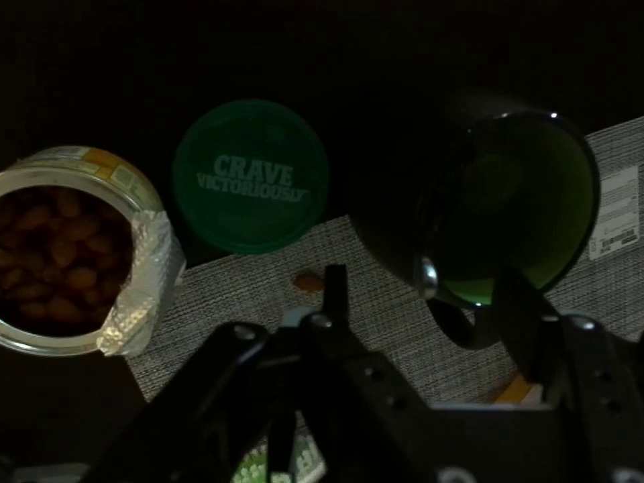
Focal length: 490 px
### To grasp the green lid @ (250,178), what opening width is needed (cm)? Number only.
8.5

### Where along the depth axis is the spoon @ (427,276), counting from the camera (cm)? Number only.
14.7

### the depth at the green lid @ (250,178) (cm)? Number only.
27.1

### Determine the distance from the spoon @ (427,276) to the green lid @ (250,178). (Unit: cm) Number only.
15.1

